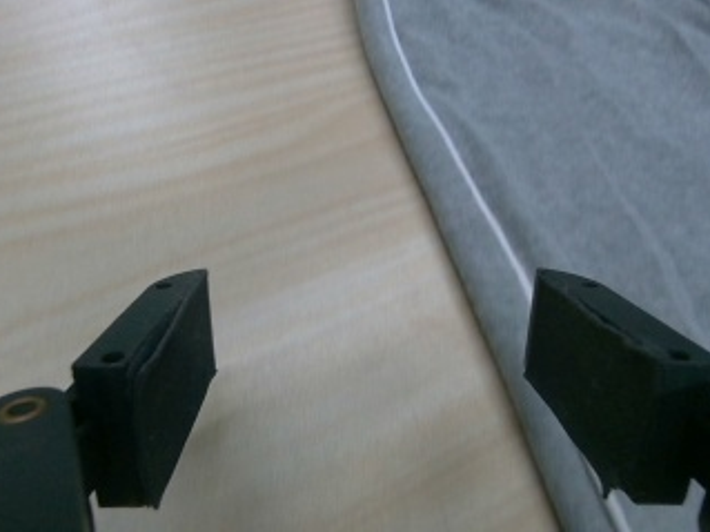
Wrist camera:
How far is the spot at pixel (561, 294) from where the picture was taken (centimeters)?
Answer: 8.8
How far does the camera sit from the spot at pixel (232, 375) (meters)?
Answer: 0.123
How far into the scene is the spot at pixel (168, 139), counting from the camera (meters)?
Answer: 0.156
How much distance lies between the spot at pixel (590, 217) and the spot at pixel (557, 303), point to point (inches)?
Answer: 3.8
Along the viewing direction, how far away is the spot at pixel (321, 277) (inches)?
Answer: 5.6
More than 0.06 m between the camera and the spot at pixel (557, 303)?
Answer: Yes
